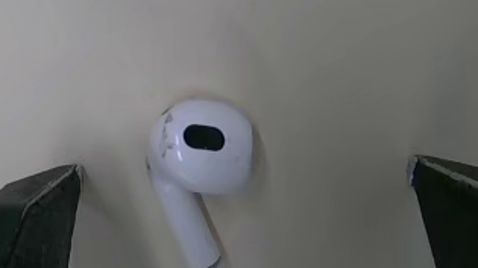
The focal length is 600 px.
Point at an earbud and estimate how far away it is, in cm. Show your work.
Position in the image: (201, 149)
Opposite edges: (155, 186), (242, 186)
Size in pixels = 242 - 155 = 87 px
Physical size ≈ 1.5 cm
Distance from the camera = focal length · physical size / size in pixels = 600 · 1.5 / 87 = 10.3 cm
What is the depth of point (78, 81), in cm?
9.9
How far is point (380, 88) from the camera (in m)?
0.097
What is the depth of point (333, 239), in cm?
10.4
